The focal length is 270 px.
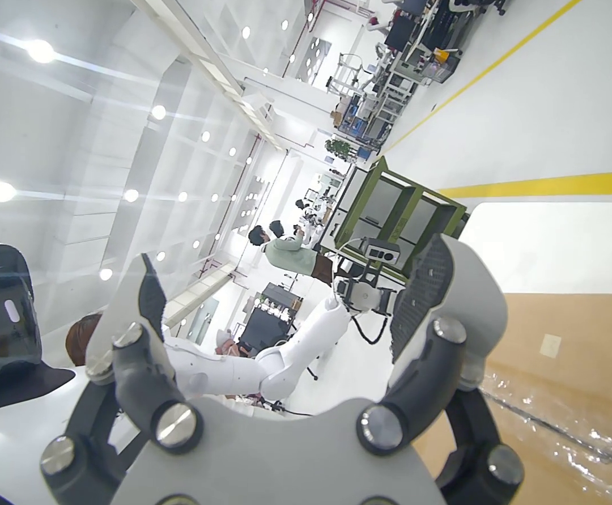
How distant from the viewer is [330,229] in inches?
84.41

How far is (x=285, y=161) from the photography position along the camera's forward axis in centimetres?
624.5

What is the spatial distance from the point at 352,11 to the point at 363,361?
23.863 feet

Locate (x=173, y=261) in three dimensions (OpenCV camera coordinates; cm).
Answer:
(-278.8, 17.7, 547.5)

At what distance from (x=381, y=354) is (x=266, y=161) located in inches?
209.37

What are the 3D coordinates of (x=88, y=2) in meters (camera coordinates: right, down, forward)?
(-1.998, -2.301, 2.065)

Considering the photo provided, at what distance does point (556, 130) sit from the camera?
135.2 centimetres

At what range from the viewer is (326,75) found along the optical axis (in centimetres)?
600.5

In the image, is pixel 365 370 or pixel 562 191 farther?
pixel 365 370

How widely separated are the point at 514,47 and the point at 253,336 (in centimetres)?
468.3

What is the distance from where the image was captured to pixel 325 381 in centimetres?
308.4

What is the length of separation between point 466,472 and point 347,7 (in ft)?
26.497

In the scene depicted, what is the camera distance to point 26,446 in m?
0.274

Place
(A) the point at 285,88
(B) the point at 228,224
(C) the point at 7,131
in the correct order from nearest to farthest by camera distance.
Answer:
(C) the point at 7,131 < (A) the point at 285,88 < (B) the point at 228,224

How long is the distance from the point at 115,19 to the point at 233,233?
14.811 feet

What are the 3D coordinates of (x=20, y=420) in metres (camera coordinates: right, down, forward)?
(-0.361, 0.215, 0.300)

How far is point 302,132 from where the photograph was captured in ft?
20.012

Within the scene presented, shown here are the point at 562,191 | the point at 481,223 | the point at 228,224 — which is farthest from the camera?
the point at 228,224

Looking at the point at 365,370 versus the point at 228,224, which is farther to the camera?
the point at 228,224

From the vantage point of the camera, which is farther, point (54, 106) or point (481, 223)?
point (54, 106)

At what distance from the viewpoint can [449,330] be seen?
7.4cm

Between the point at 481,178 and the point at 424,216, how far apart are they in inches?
18.21

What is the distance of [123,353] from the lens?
7.2 centimetres
